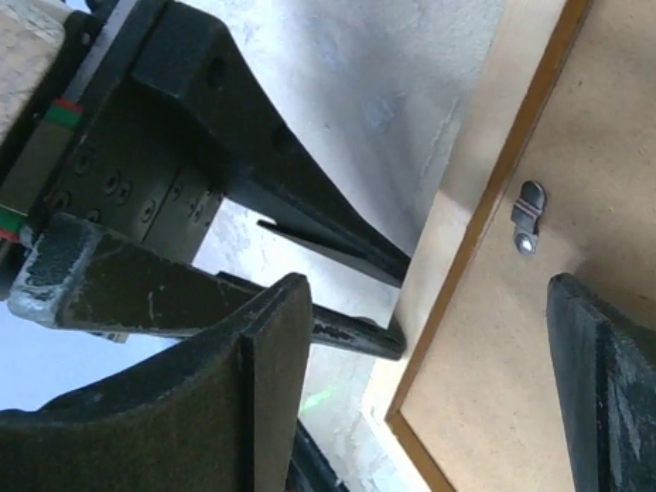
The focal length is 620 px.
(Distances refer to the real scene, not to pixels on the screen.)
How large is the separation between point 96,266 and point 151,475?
0.071 meters

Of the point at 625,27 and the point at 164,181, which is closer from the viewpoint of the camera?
the point at 625,27

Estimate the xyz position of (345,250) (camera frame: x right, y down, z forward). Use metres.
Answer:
(0.006, 0.001, 0.196)

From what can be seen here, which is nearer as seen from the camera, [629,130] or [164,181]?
[629,130]

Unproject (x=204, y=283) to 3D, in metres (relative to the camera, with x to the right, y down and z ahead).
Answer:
(-0.030, 0.009, 0.160)

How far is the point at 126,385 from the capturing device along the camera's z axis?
8.7 centimetres

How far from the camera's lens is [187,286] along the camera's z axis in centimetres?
15.7

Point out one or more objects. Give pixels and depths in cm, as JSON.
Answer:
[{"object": "small metal turn clip", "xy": [528, 217], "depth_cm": 15.2}]

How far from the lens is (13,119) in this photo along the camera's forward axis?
3.48 inches

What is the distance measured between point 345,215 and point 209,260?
29.9 centimetres

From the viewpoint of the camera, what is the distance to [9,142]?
0.130m

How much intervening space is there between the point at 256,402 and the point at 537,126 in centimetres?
8.9

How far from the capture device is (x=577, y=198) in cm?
13.8

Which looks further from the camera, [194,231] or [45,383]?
[45,383]

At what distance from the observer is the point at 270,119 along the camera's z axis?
16.0 cm

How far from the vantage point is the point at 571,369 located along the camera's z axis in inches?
4.60

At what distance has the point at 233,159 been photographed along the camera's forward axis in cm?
16.0

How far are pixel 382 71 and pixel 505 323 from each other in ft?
0.308
